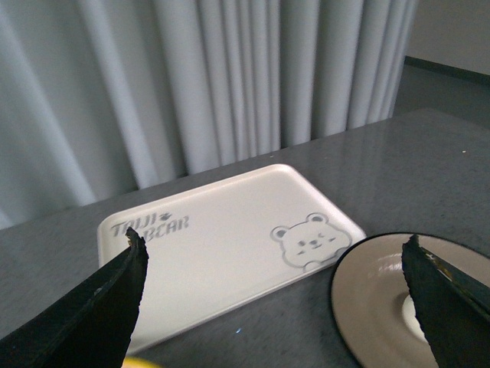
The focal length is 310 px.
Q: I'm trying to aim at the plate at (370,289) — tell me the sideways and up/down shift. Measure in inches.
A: Right: 5.6 inches; down: 8.6 inches
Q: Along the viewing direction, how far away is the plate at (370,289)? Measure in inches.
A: Around 14.4 inches
